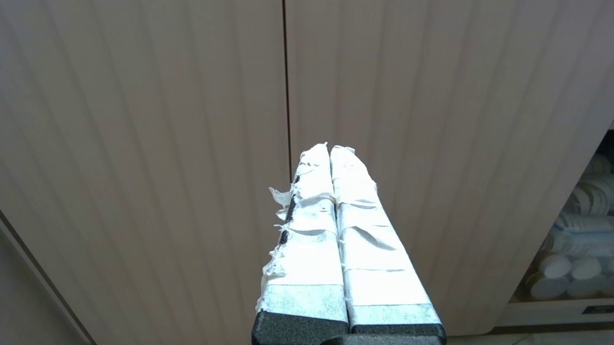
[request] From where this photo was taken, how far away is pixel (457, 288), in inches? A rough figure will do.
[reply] roughly 27 inches
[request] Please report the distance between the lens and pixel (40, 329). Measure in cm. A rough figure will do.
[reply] roughly 65 centimeters
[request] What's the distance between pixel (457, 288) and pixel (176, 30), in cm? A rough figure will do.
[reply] roughly 63 centimeters
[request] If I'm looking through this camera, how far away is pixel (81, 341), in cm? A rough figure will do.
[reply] roughly 76 centimeters
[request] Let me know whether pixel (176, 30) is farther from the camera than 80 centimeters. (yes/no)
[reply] no
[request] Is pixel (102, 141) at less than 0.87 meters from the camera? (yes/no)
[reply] yes
